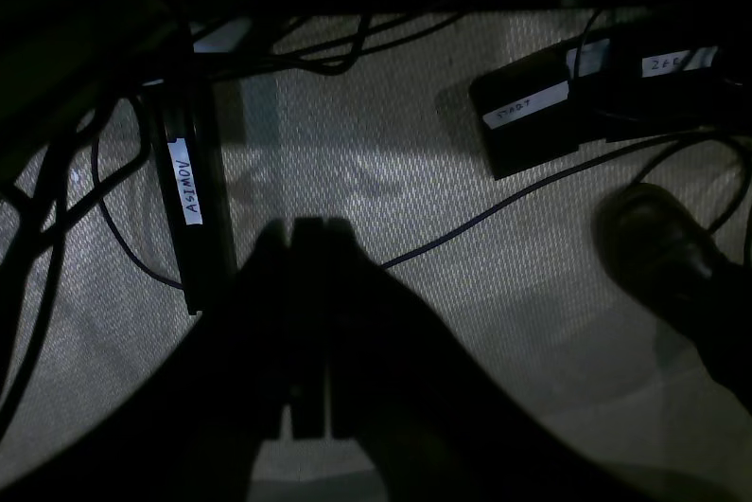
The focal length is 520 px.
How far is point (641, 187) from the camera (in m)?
0.580
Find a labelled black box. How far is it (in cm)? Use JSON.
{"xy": [188, 197], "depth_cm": 55.2}
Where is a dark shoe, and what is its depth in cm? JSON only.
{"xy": [661, 242], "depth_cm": 58.5}
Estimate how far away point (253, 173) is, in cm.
56.8
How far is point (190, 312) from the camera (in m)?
0.637
